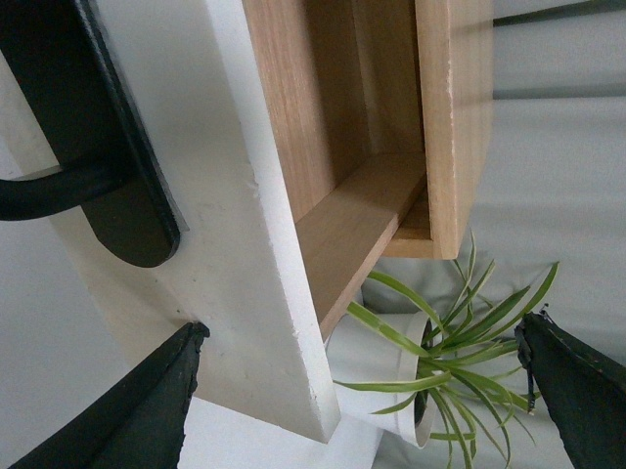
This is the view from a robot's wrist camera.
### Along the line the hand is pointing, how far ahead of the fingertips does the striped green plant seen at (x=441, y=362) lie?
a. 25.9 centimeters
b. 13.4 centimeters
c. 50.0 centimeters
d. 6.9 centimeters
a. 25.9 centimeters

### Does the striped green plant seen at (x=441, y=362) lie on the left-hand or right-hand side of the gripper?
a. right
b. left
a. right

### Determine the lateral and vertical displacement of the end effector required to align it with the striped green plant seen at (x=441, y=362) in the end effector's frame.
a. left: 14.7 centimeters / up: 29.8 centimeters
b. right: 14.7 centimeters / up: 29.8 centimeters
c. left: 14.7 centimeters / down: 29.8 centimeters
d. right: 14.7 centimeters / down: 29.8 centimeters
d. right: 14.7 centimeters / down: 29.8 centimeters

